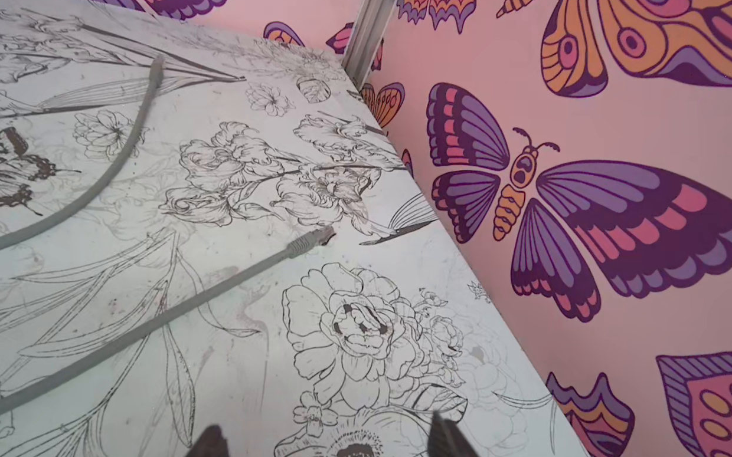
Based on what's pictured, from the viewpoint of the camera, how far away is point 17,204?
0.768ft

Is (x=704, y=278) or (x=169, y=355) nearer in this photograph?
(x=169, y=355)

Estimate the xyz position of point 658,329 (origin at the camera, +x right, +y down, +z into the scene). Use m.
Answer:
(0.203, 0.066, 0.303)

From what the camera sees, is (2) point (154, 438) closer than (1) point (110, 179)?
Yes

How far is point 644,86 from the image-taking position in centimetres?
30.6

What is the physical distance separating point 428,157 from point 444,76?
9.1cm

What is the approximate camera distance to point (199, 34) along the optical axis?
1.566 feet

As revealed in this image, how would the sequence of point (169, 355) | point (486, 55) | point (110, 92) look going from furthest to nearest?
point (486, 55)
point (110, 92)
point (169, 355)

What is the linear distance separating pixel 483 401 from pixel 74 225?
11.54 inches

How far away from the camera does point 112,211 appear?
0.852 ft

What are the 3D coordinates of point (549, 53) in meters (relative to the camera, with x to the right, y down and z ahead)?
(0.160, -0.147, 0.369)

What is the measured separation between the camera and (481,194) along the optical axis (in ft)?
1.435

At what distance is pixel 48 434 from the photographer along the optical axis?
17.0cm

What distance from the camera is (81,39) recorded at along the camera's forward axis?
374mm

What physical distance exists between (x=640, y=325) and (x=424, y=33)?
0.381 metres

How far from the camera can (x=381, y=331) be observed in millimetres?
288

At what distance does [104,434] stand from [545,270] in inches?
13.71

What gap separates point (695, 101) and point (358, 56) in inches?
17.08

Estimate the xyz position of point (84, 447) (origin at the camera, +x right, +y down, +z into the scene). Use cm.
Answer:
(-12.9, 9.4, 17.3)

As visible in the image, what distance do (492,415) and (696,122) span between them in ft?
0.739

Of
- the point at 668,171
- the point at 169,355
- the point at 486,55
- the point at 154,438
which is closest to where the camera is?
the point at 154,438

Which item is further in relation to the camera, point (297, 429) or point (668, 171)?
point (668, 171)

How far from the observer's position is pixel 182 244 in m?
0.266
